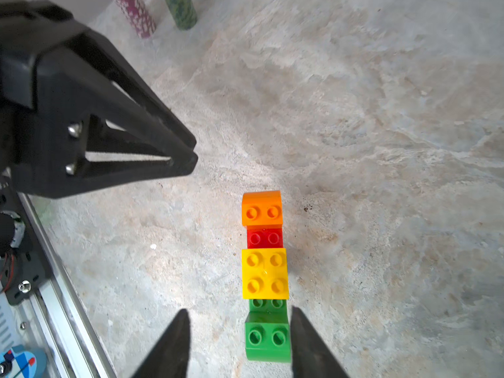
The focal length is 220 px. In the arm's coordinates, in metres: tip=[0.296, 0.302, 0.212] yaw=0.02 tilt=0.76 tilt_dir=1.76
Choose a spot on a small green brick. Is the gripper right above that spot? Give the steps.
Small green brick: at (268, 337)
Going straight down, the gripper lands at: (251, 297)
Error right in the picture ≈ 0.010 m
Error up in the picture ≈ -0.025 m
Picture right, in the arm's axes = (cos(yaw), sin(yaw)) = (cos(0.02), sin(0.02)) = (1.000, 0.020)
Picture up, in the arm's axes = (-sin(yaw), cos(yaw)) = (-0.020, 1.000)
Move = error right × picture right + error up × picture up = 0.010 × (1.000, 0.020) + (-0.025) × (-0.020, 1.000) = (0.011, -0.025) m
New position = tip + move = (0.296, 0.302) + (0.011, -0.025) = (0.307, 0.277) m
Length of the move = √(0.011² + (-0.025)²) = 0.027 m
Lined up (within 0.02 m)? 0.027 ≥ 0.02, so no
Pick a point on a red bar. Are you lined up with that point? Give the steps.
Red bar: at (264, 238)
Going straight down, the gripper lands at: (251, 297)
Error right in the picture ≈ 0.010 m
Error up in the picture ≈ 0.038 m
Picture right, in the arm's axes = (cos(yaw), sin(yaw)) = (cos(0.02), sin(0.02)) = (1.000, 0.020)
Picture up, in the arm's axes = (-sin(yaw), cos(yaw)) = (-0.020, 1.000)
Move = error right × picture right + error up × picture up = 0.010 × (1.000, 0.020) + 0.038 × (-0.020, 1.000) = (0.009, 0.038) m
New position = tip + move = (0.296, 0.302) + (0.009, 0.038) = (0.305, 0.340) m
Length of the move = √(0.009² + 0.038²) = 0.039 m
Lined up (within 0.02 m)? 0.039 ≥ 0.02, so no
